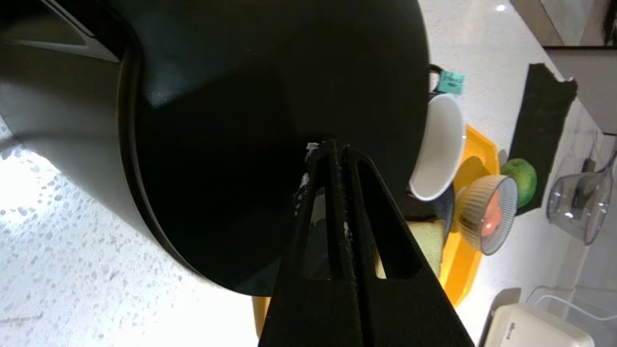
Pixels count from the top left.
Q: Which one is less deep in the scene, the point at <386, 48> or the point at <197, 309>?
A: The point at <386, 48>.
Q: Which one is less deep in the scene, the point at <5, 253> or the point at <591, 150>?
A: The point at <5, 253>.
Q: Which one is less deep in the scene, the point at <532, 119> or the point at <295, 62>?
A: The point at <295, 62>.
